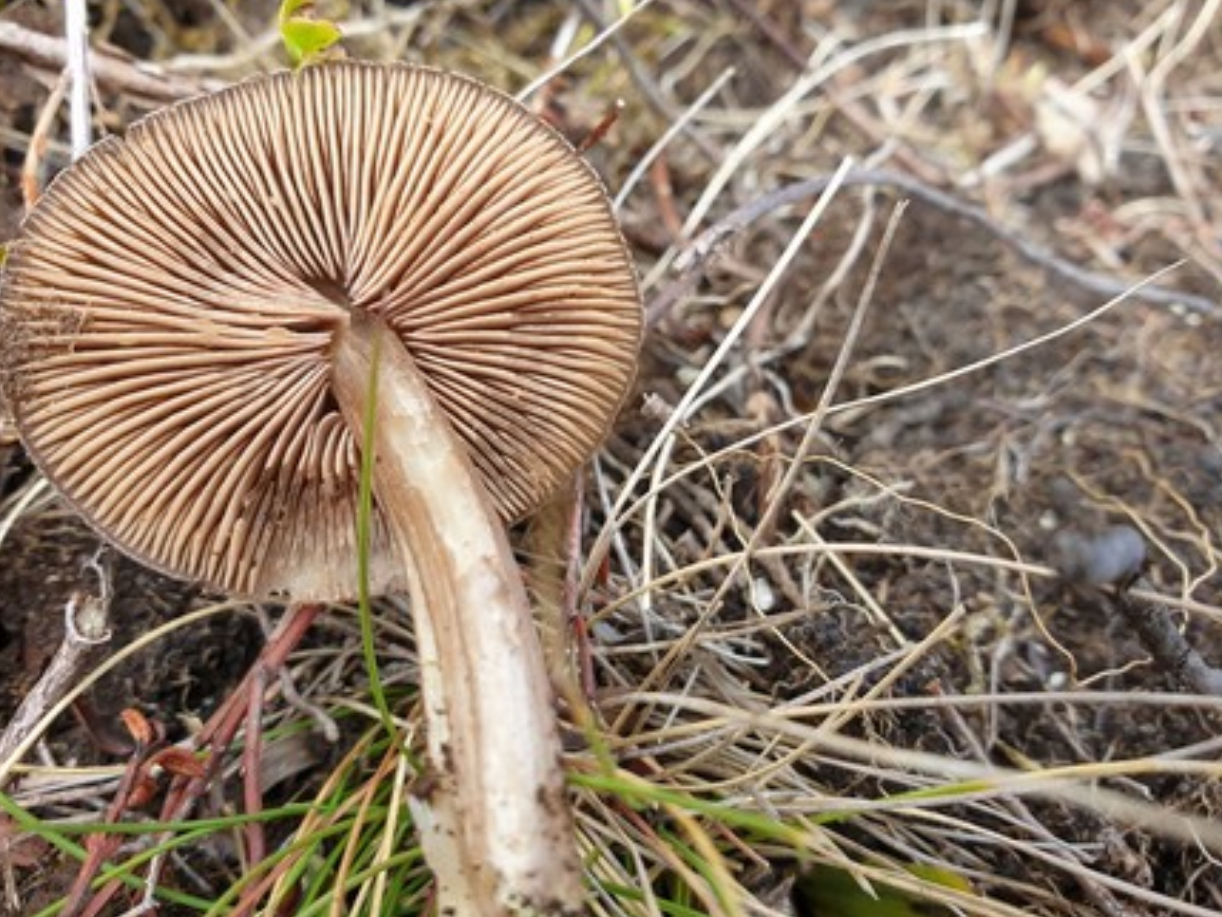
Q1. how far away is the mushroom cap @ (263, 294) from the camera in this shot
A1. 112 millimetres from the camera.

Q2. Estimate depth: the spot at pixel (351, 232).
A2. Maybe 114 millimetres.

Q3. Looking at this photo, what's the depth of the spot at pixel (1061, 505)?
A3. About 132 millimetres from the camera.

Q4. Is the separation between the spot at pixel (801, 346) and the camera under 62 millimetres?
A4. nope

